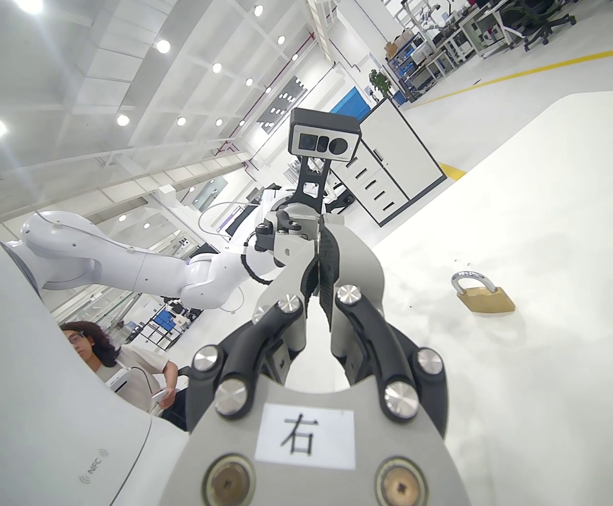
(1) Report the point-to-point distance between the table at column 527, row 215 and the surface at column 261, row 341. Answer in a sentence.
Solution: The distance is about 36.3 centimeters.
(2) Measured from the camera, is the table at column 527, row 215 farther than the padlock at column 484, row 298? (yes/no)
Solution: yes
(3) Tell me how far into the scene the surface at column 244, row 28 sits, measured from the camera. Tell me briefly.
Solution: Roughly 388.8 centimeters.
(4) Out of the surface at column 291, row 318 and the surface at column 461, row 53, which one is the farther away? Tell me briefly.
Solution: Looks like the surface at column 461, row 53.
(5) Is the surface at column 561, row 43 located more distant from the camera compared to the surface at column 469, row 241? (yes/no)
Solution: yes
(6) Give me the depth of the surface at column 489, row 329. Answer in a sentence.
Solution: Its depth is about 23.0 centimeters.
(7) Distance of the surface at column 261, row 341 from the lens? Tell me briefly.
Solution: Depth: 7.2 centimeters.
(8) Now find how far the padlock at column 484, row 298 is from the surface at column 469, row 241. Tell me briefly.
Solution: Approximately 12.9 centimeters.
